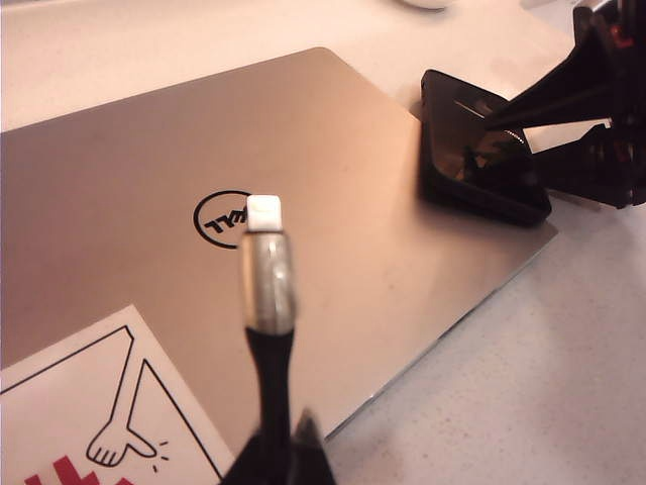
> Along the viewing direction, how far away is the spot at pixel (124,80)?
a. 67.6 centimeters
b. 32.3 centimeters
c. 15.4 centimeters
b.
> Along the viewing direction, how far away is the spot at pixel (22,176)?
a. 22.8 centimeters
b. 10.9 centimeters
a.
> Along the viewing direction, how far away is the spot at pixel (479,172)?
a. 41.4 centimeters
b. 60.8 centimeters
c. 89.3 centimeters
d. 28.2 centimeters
d.
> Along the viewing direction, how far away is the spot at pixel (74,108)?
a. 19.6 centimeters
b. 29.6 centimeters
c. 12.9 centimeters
b.
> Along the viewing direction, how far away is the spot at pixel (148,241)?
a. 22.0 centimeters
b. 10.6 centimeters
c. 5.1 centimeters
a.
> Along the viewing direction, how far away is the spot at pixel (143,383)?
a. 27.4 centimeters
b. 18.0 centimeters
b.
